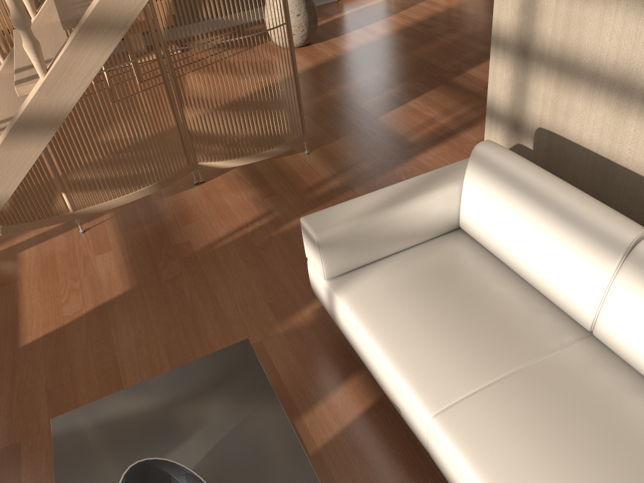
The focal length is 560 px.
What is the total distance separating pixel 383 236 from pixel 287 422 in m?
0.79

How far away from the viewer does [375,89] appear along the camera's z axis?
14.7 ft

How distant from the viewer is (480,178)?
6.86ft

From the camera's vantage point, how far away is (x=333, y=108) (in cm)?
429

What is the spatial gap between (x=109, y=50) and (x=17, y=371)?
1494 millimetres

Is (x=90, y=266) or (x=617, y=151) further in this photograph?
(x=90, y=266)

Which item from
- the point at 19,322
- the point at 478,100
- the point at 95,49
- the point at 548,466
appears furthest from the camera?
the point at 478,100

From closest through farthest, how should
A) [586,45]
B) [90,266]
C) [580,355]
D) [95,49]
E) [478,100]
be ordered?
[580,355] < [95,49] < [586,45] < [90,266] < [478,100]

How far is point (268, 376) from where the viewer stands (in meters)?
2.27

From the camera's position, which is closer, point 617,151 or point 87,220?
point 617,151

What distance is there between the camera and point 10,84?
2414 millimetres

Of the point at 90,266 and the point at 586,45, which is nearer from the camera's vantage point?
the point at 586,45

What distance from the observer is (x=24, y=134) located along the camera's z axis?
6.09ft

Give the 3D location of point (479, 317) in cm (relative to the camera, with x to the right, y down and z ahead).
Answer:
(53, 25, 186)

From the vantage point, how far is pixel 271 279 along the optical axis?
276cm

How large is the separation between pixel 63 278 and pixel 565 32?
8.62 feet

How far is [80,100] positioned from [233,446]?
2074 millimetres

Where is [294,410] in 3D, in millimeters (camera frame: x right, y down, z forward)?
(-104, 645, 2129)

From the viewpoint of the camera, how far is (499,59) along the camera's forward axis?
2464mm

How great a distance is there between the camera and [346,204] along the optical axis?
2169mm

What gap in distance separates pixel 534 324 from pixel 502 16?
1337 millimetres

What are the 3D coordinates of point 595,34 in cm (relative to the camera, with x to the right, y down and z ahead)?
(96, -73, 196)

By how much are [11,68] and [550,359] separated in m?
2.56
